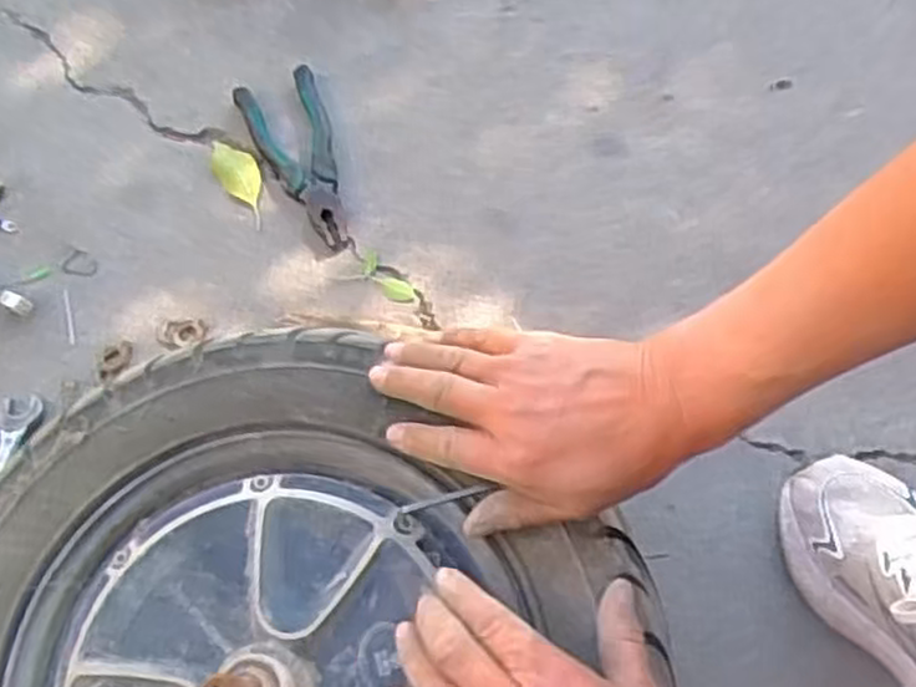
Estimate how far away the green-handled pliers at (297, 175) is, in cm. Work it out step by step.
Edge pixels: (293, 76), (352, 242)
True size across the line of sight: about 15.3 cm
Size in pixels = sqrt((352 - 293)^2 + (242 - 76)^2) = 176 px
Focal length: about 920 px
Depth = focal length * true size / size in pixels = 920 * 15.3 / 176 = 80.0 cm
